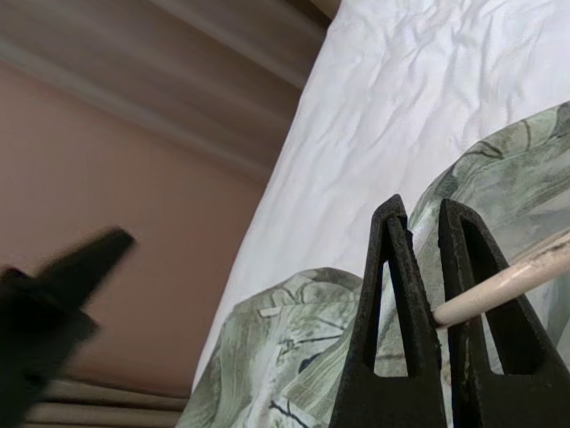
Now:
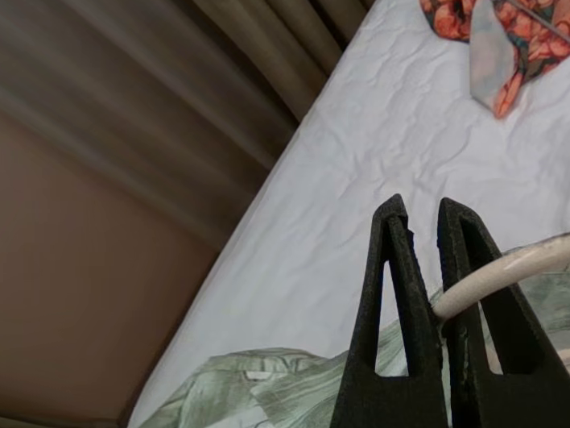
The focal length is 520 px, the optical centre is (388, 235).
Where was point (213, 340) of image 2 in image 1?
[257, 278]
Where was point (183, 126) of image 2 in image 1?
[244, 78]
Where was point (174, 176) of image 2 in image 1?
[245, 134]
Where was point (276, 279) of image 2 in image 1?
[312, 202]
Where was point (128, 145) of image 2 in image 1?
[191, 107]
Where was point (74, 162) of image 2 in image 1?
[140, 132]
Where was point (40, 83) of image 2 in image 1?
[91, 55]
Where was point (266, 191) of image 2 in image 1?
[300, 107]
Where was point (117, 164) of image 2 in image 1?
[184, 128]
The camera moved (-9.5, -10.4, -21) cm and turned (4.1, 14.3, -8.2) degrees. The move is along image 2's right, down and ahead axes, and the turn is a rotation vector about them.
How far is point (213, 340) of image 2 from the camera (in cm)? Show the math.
In image 1: (257, 278)
Lens distortion: small
Without the rotation = (257, 278) rotated by (-4.1, -14.3, 8.2) degrees = (97, 291)
Disparity in x = 97 - 213 = -116 px
Pixels from centre = 97 - 388 = -291 px
Depth = (focal length * move right - pixels from centre * move ahead) / disparity = (520 * (-9.5) - (-291) * (-21)) / (-116) = (-4940 - 6111) / (-116) = -11051 / (-116) = 95.3 cm
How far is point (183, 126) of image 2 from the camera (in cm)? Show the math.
In image 1: (244, 78)
Lens distortion: small
Without the rotation = (244, 78) rotated by (-4.1, -14.3, 8.2) degrees = (120, 74)
Disparity in x = 120 - 183 = -63 px
Pixels from centre = 120 - 388 = -268 px
Depth = (focal length * move right - pixels from centre * move ahead) / disparity = (520 * (-9.5) - (-268) * (-21)) / (-63) = (-4940 - 5628) / (-63) = -10568 / (-63) = 167.7 cm
